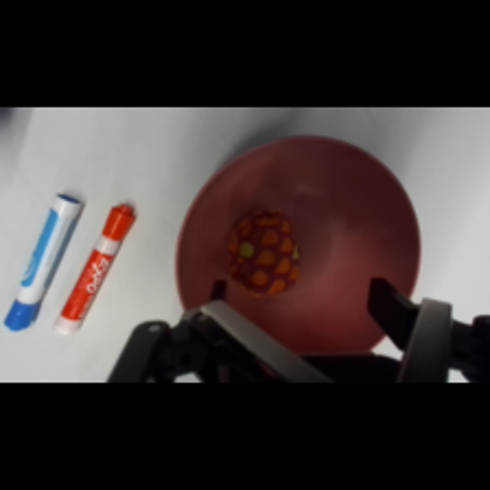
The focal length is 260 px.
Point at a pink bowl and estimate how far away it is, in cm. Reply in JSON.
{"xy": [355, 224], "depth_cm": 23.3}
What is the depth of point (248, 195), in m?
0.224
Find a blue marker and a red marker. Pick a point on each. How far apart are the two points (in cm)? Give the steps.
Blue marker: at (57, 232), depth ~ 20.9 cm
Red marker: at (121, 217), depth ~ 21.1 cm
Offset across the image ~ 5.1 cm
Depth offset = 21.1 - 20.9 = 0.2 cm
Distance = sqrt(offset across the image**2 + depth offset**2) = sqrt(5.1**2 + 0.2**2) = 5.1 cm
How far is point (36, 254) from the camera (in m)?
0.210
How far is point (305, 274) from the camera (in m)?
0.250
